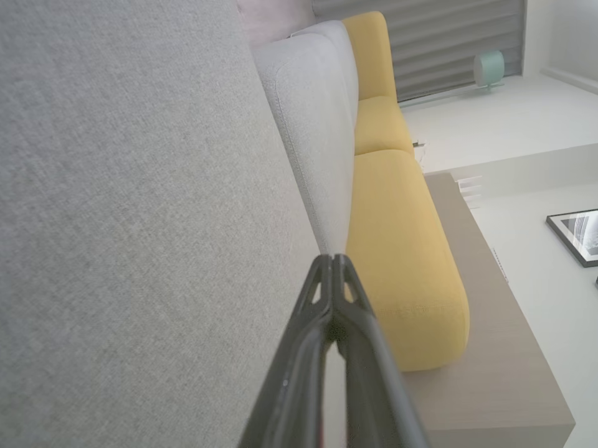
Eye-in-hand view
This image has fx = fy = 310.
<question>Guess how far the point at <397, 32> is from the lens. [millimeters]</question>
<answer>3143</answer>
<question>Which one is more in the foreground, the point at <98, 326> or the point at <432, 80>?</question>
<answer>point at <98, 326></answer>
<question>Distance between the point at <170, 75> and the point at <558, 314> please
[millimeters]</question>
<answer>1618</answer>
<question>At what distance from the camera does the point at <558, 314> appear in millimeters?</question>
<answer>1172</answer>
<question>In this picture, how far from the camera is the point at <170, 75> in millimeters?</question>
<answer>213</answer>
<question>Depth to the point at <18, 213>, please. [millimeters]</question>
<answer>121</answer>
